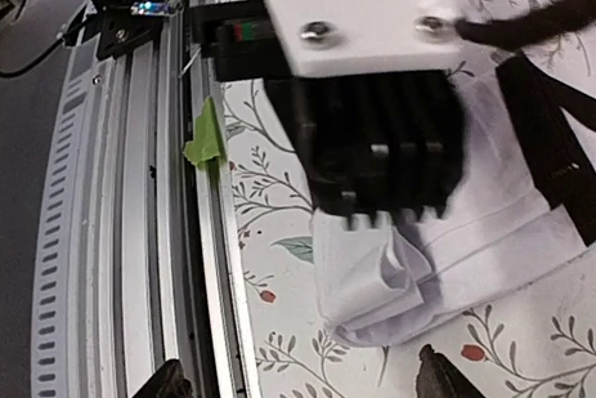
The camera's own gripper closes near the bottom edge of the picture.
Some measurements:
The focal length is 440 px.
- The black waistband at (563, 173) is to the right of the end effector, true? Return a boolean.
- true
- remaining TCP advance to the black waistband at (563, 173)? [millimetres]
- Looks like 87 millimetres.
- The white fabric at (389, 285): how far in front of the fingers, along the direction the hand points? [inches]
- Close to 2.1 inches.
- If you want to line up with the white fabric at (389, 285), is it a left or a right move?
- For the white fabric at (389, 285), it's right.
